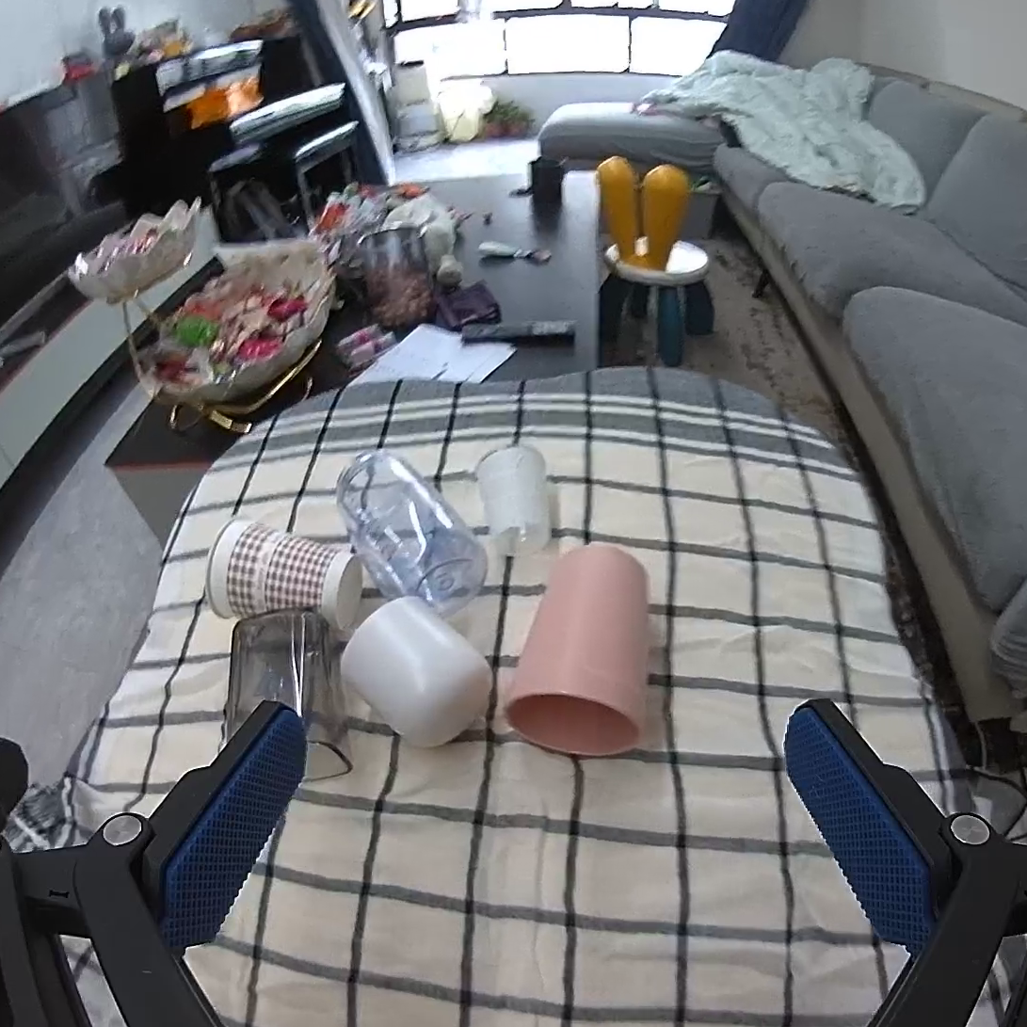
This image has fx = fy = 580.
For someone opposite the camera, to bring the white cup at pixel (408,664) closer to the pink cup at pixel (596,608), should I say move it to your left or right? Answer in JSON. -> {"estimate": "left"}
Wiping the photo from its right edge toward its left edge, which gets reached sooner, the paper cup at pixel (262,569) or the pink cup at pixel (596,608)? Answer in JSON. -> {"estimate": "the pink cup"}
